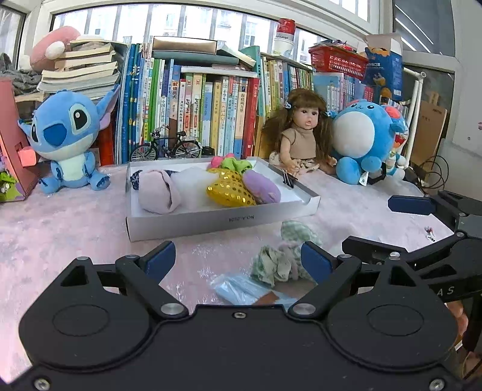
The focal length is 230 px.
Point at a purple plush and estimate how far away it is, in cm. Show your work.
Location: (265, 192)
Edges: (249, 169), (272, 202)
Size in pixels = √((272 − 249)² + (202 − 169)²) = 40 px
Actual size ≈ 6.4 cm
Distance = focal length × actual size / size in pixels = 230 × 6.4 / 40 = 36.8 cm
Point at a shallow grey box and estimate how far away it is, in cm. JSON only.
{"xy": [300, 201], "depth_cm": 34.2}
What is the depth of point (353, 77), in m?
0.672
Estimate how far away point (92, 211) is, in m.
0.297
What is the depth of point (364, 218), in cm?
38.2
